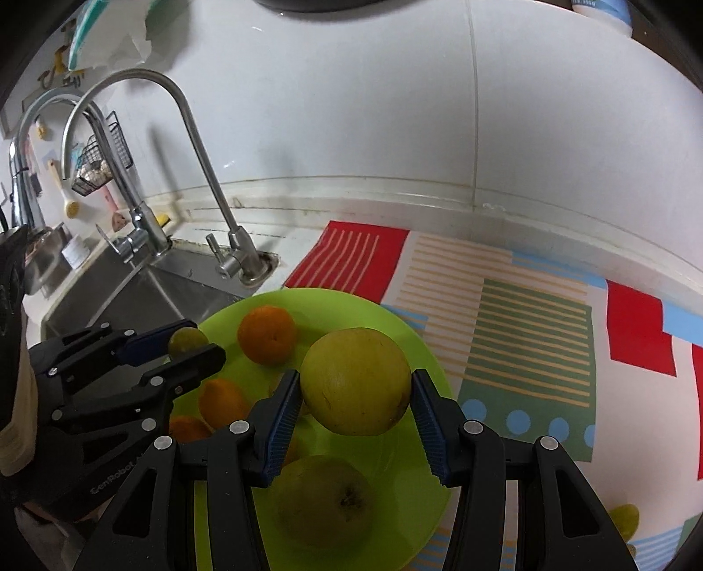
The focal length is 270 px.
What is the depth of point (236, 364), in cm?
18.7
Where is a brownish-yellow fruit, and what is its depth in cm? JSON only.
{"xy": [184, 429], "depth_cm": 12.4}
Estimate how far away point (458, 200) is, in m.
0.227
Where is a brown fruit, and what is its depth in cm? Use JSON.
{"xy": [267, 334], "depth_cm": 16.6}
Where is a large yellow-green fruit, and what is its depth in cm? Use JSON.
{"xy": [355, 373], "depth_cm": 9.8}
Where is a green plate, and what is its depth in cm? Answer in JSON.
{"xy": [411, 498], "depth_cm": 10.7}
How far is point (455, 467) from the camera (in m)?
0.061
